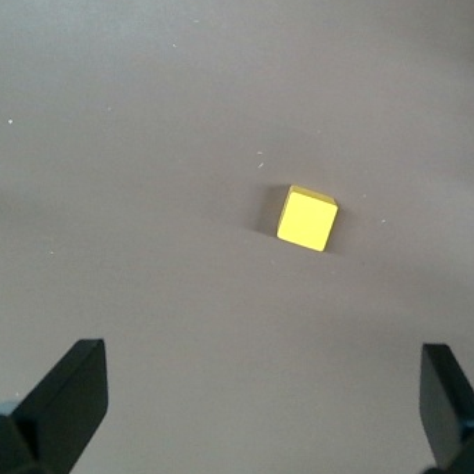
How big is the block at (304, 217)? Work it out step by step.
True size ≈ 5.5 cm
Opposite edges: (280, 209), (332, 227)
Size in pixels = √((332 − 280)² + (227 − 209)²) = 55 px
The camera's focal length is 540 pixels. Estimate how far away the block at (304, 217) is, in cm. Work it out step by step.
Distance from the camera = focal length × true size / size in pixels = 540 × 5.5 / 55 = 54.0 cm
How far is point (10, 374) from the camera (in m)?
0.595
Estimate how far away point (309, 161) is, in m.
0.581
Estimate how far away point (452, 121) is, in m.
0.581
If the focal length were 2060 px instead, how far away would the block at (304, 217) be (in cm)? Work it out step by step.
Distance from the camera = focal length × true size / size in pixels = 2060 × 5.5 / 55 = 206.0 cm
